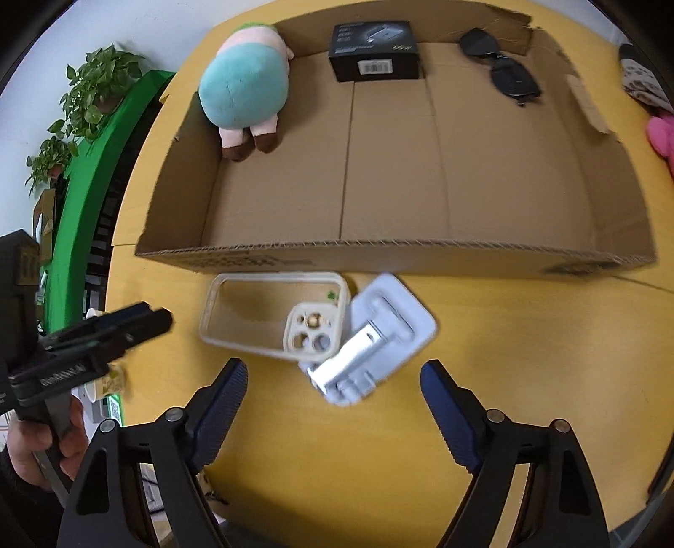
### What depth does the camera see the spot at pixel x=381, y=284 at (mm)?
206 millimeters

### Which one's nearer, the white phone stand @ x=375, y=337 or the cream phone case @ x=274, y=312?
the white phone stand

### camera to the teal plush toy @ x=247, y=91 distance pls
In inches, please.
7.3 inches

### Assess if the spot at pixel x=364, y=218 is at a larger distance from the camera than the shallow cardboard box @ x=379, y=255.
yes

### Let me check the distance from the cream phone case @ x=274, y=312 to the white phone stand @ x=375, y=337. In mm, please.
101 millimeters

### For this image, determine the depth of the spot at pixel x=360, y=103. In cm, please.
23.4 centimeters

